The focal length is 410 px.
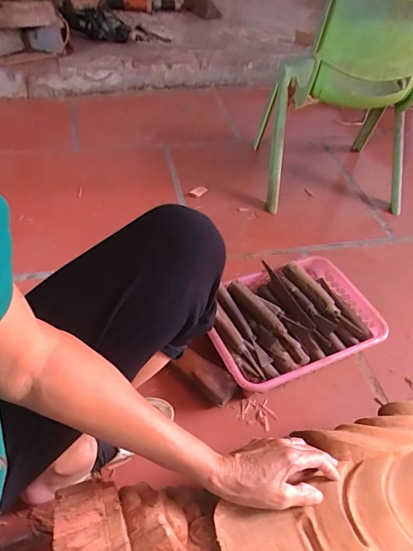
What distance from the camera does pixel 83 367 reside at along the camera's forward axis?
0.382m

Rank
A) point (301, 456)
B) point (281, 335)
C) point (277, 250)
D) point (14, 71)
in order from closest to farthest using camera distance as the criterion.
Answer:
point (301, 456) < point (281, 335) < point (277, 250) < point (14, 71)

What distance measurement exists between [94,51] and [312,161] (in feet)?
2.591

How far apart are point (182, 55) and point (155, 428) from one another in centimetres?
138.4

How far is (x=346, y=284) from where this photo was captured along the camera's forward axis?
0.812 metres

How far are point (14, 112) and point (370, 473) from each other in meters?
1.377

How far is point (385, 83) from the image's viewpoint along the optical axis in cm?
95.3

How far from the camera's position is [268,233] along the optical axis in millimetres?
1056

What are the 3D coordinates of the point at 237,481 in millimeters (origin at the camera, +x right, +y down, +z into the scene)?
(32, 211, 397)

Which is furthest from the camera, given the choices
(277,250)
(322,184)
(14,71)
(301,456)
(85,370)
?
(14,71)

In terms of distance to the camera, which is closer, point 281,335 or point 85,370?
point 85,370

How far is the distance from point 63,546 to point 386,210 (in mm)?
1104

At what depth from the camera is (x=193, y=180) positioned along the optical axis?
1.195 meters

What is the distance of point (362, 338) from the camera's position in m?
0.740

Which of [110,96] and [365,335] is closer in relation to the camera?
[365,335]

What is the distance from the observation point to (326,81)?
0.937 metres

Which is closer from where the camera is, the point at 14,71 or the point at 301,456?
the point at 301,456

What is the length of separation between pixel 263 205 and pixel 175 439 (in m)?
0.806

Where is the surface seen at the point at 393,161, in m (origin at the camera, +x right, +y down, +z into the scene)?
(0.527, -0.318, 1.168)

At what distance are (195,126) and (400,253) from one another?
745 millimetres

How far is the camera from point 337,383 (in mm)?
738

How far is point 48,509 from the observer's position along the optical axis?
558 millimetres

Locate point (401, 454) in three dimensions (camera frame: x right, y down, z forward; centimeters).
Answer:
(24.5, 22.5, 48.7)
